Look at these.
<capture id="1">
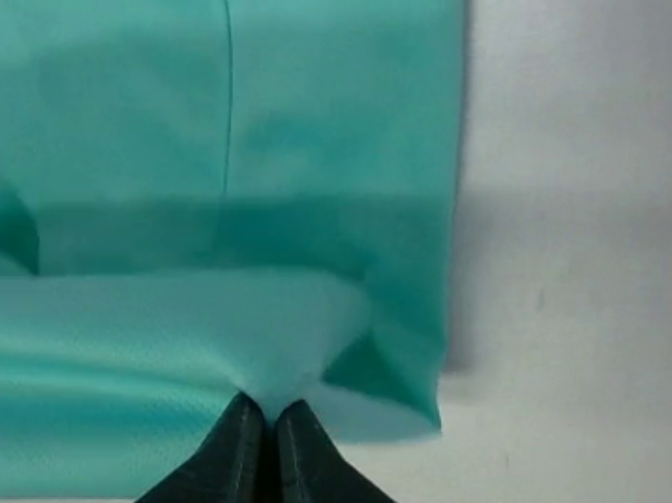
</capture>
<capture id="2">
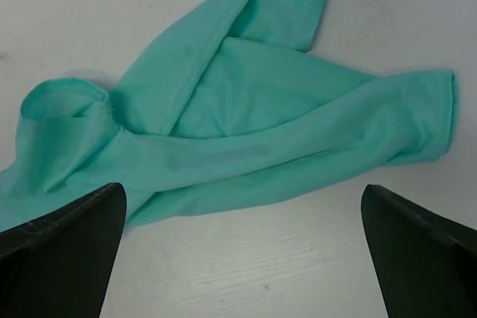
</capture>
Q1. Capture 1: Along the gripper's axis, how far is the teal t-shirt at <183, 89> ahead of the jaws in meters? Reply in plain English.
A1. Depth-wise, along the approach, the teal t-shirt at <183, 89> lies in front of the fingers by 0.155 m.

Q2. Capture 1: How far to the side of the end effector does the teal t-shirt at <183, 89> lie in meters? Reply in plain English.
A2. Seen from the wrist camera, the teal t-shirt at <183, 89> is offset from the fingertips by 0.030 m left.

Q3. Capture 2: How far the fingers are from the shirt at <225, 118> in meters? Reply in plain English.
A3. Measured from the fingertips, the shirt at <225, 118> is 0.276 m away.

